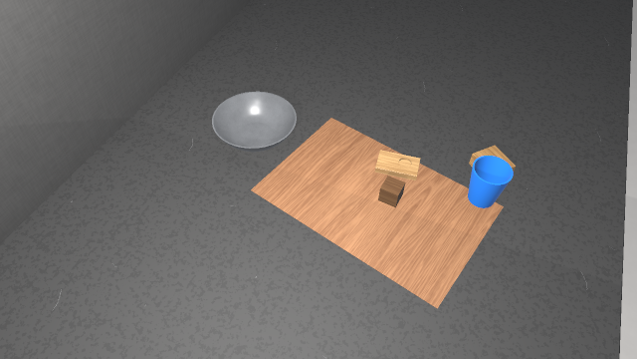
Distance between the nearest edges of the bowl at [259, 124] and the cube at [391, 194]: 21 centimeters
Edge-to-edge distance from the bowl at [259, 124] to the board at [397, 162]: 18 centimeters
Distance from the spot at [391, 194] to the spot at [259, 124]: 34 centimeters
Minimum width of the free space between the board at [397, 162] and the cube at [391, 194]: 4 centimeters
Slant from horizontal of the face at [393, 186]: 1°
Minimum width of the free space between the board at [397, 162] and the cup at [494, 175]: 10 centimeters
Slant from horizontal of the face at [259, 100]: 58°
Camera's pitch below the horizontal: 49°
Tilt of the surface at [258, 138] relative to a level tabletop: 0°
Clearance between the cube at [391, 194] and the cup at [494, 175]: 12 centimeters
